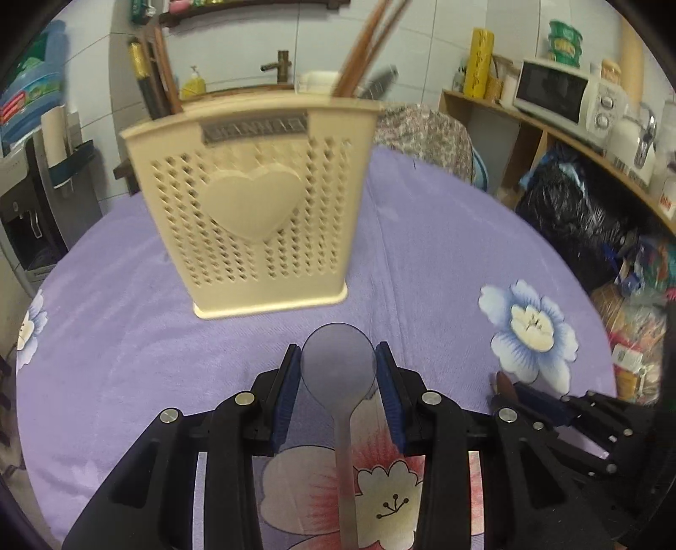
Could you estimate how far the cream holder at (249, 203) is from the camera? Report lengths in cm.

around 13.2 centimeters

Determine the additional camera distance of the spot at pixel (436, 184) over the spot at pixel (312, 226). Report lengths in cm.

around 25.0 centimeters

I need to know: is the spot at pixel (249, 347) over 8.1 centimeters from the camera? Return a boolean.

true

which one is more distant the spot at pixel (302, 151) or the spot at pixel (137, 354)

the spot at pixel (137, 354)

